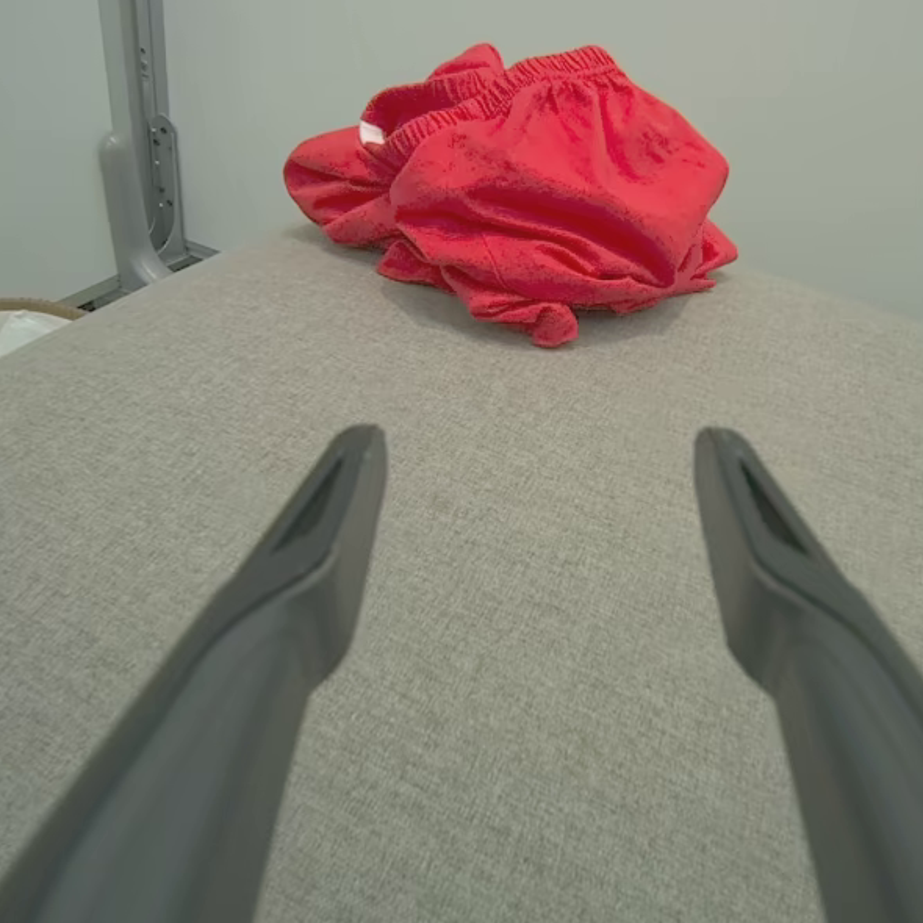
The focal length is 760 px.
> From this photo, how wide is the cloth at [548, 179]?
17.2 centimetres
